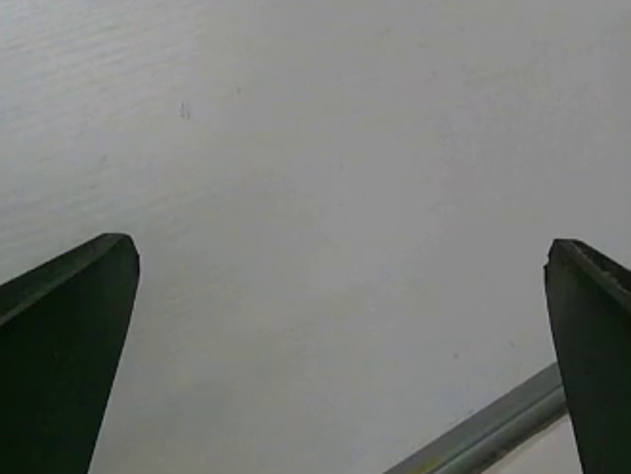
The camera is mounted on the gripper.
The spot at (576,425) is at a depth of 13 cm.
The spot at (201,285) is at a depth of 33 cm.
The spot at (517,60) is at a depth of 39 cm.
The spot at (331,320) is at a depth of 36 cm.
The spot at (624,146) is at a depth of 43 cm.
